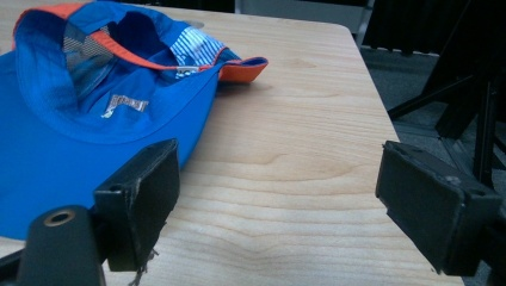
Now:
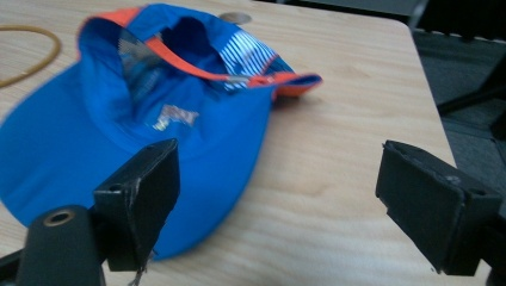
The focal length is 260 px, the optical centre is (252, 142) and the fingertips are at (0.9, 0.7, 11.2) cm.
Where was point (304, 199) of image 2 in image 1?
[257, 167]
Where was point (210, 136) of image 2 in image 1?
[159, 119]
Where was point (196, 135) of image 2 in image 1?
[145, 118]
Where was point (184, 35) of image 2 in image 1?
[133, 31]
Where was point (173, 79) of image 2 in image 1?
[123, 74]
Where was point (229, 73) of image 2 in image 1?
[180, 65]
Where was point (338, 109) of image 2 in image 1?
[286, 92]
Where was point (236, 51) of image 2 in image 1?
[187, 45]
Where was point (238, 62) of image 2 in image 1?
[188, 55]
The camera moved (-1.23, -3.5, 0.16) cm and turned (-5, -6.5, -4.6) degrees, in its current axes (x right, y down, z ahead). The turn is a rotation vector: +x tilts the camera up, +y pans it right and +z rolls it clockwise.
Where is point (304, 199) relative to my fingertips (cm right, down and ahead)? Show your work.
Match in image 1: (257, 167)
Lens distortion: small
Corrected for the turn = (257, 167) rotated by (5, 6.5, 4.6) degrees = (285, 146)
Shift in y = 146 - 199 = -53 px
Pixels from centre = 146 - 142 = 4 px
Depth = (focal length · move down - pixels from centre · move ahead) / shift = (260 · (-3.5) - 4 · 0.16) / (-53) = (-910 - 0.64) / (-53) = -910.64 / (-53) = 17.2 cm
Right of the camera = (x - centre x) · depth / focal length = (304 - 252) · 17.2 / 260 = 3.4 cm
Down from the camera = (y - centre y) · depth / focal length = (199 - 142) · 17.2 / 260 = 3.8 cm
From the fingertips = (right, down, depth) - fingertips = (3.4, 3.8, 17.2) - (0.9, 0.7, 11.2) = (2.5, 3.1, 6.0) cm
If I closed now, would that point be between the fingertips? no
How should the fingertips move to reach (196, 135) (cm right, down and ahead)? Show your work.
Match in image 1: (145, 118)
Lens distortion: small
Corrected for the turn = (145, 118) rotated by (5, 6.5, 4.6) degrees = (180, 89)
Shift in y = 89 - 135 = -46 px
Pixels from centre = 89 - 142 = -53 px
Depth = (focal length · move down - pixels from centre · move ahead) / shift = (260 · (-3.5) - (-53) · 0.16) / (-46) = (-910 - (-8.48)) / (-46) = -901.52 / (-46) = 19.6 cm
Right of the camera = (x - centre x) · depth / focal length = (196 - 252) · 19.6 / 260 = -4.2 cm
Down from the camera = (y - centre y) · depth / focal length = (135 - 142) · 19.6 / 260 = -0.5 cm
From the fingertips = (right, down, depth) - fingertips = (-4.2, -0.5, 19.6) - (0.9, 0.7, 11.2) = (-5.1, -1.2, 8.4) cm
If I closed now, would that point be between the fingertips? no
